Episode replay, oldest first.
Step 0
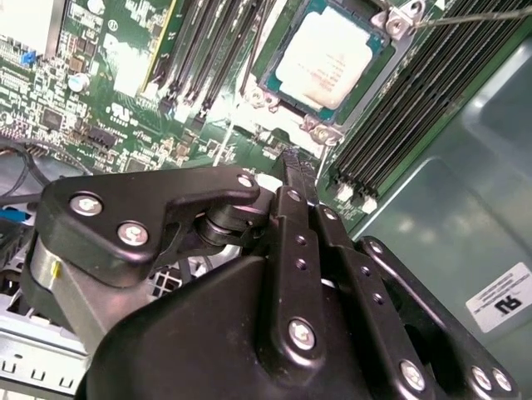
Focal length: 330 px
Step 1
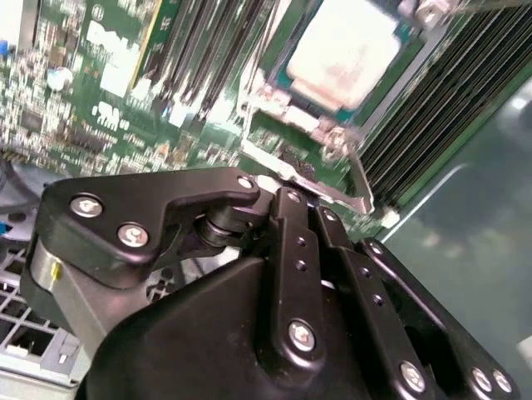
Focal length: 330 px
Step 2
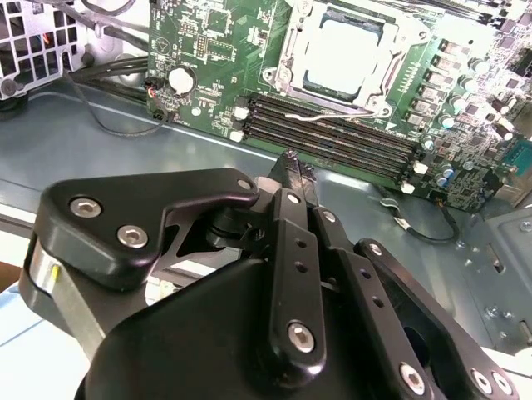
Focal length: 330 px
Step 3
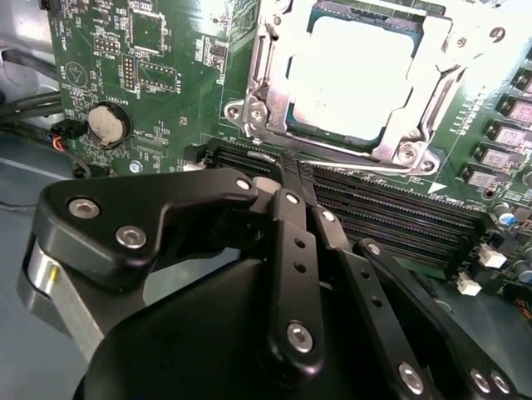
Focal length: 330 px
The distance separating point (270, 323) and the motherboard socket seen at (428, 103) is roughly 4.5 inches.
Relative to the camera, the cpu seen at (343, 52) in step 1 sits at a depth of 6.1 inches.
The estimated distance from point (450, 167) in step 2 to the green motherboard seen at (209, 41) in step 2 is 8.4 inches.
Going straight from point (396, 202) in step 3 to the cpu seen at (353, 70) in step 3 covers 2.7 inches.
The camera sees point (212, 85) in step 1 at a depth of 6.7 inches.
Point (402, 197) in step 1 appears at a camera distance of 8.1 inches.
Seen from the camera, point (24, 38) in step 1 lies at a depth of 6.1 inches.
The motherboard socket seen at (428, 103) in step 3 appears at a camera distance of 5.2 inches.
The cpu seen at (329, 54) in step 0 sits 7.0 inches from the camera.
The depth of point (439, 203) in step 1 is 7.5 inches.
